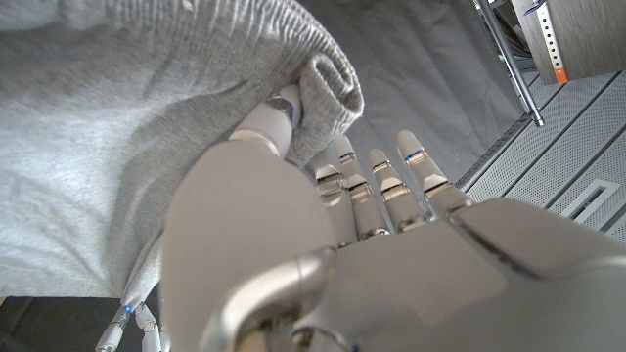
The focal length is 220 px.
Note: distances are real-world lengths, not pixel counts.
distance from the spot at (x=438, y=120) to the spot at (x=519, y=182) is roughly 0.770 m
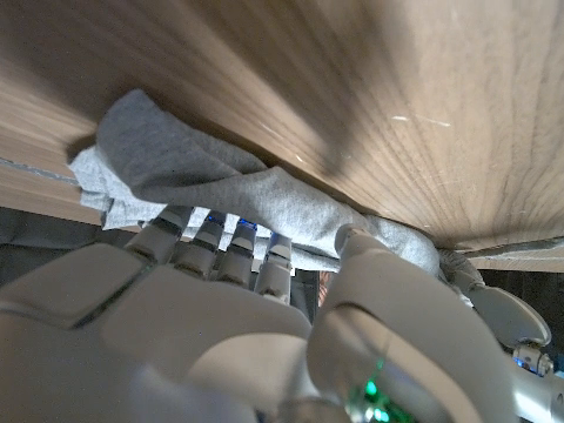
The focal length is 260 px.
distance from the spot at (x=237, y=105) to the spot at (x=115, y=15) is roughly 0.045 m
